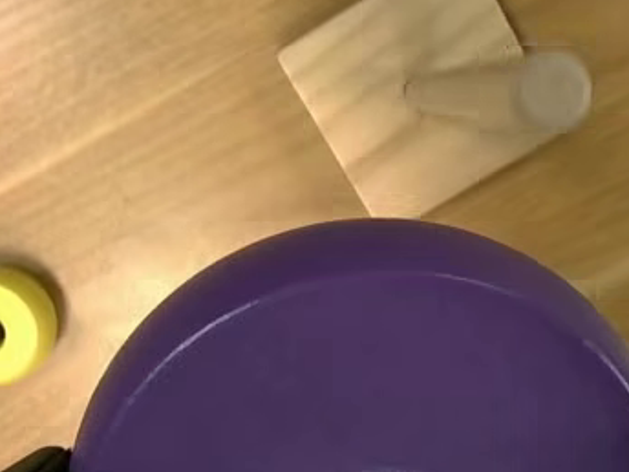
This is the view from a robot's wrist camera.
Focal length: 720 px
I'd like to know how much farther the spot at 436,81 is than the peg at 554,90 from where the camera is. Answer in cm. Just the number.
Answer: 9.9
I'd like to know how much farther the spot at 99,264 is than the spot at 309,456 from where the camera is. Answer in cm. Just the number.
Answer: 22.9
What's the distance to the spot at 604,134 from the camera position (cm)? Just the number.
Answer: 29.9
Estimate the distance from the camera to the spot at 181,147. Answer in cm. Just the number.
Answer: 30.0
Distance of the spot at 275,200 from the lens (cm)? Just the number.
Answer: 30.4
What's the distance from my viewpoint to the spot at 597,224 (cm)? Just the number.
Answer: 30.6
